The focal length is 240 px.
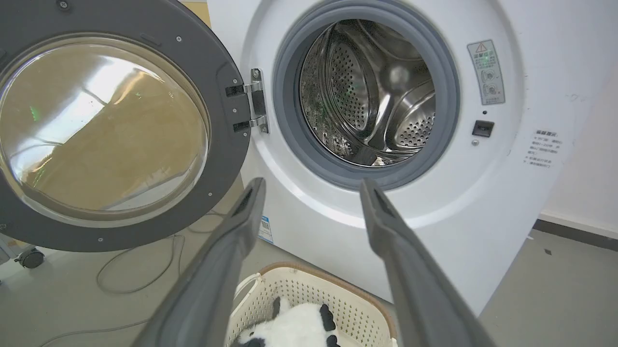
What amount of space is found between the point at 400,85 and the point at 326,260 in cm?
55.4

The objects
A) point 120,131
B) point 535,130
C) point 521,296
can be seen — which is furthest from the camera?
point 521,296

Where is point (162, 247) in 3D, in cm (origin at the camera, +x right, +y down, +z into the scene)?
(-50.4, 26.3, 80.2)

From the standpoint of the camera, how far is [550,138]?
270 millimetres

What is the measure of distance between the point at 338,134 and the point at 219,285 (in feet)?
2.610

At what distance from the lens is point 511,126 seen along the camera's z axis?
0.295 m

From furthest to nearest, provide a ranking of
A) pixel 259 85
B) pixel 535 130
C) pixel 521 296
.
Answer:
pixel 521 296
pixel 259 85
pixel 535 130

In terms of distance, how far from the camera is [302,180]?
1.849 feet

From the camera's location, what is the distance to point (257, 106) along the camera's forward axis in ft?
1.696

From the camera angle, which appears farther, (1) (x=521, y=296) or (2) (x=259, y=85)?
(1) (x=521, y=296)

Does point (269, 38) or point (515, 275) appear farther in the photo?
point (515, 275)

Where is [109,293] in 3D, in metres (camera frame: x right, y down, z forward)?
(-0.575, 0.353, 0.654)

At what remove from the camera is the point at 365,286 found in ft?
1.937

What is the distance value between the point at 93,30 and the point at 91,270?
0.768 m

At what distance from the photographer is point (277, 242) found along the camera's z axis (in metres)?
0.727

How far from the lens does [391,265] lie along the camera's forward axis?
75 millimetres

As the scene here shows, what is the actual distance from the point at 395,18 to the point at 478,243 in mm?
371

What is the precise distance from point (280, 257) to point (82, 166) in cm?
54.5

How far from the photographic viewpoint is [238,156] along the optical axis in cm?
52.3

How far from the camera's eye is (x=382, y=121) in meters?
0.781

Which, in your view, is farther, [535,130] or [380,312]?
[380,312]

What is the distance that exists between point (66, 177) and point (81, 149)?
4.8 cm

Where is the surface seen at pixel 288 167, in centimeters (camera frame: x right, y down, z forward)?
(-4.6, -1.1, 57.0)
